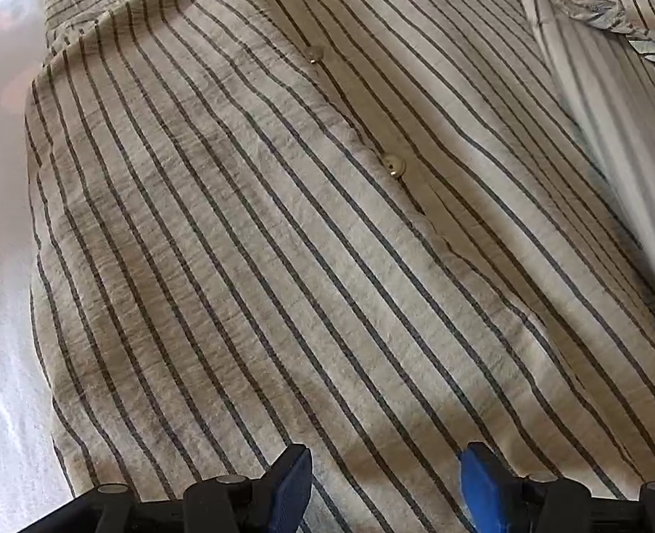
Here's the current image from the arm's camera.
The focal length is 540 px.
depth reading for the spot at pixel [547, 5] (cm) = 30.6
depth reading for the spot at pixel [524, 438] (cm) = 16.0
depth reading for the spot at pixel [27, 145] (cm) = 26.6
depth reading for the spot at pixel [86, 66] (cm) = 28.5
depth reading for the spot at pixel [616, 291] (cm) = 18.7
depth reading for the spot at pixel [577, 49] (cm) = 27.4
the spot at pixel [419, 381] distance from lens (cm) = 17.5
